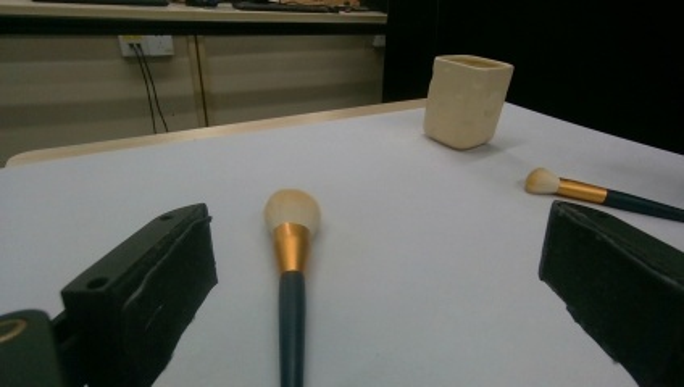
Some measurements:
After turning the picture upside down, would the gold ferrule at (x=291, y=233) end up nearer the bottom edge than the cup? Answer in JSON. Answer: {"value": "no"}
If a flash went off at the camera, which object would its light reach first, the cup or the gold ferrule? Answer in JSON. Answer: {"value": "the gold ferrule"}
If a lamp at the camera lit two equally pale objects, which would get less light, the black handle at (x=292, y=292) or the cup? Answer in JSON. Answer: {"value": "the cup"}
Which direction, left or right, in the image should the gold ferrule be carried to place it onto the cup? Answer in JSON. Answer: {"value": "right"}
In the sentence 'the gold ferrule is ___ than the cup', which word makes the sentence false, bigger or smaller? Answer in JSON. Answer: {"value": "bigger"}
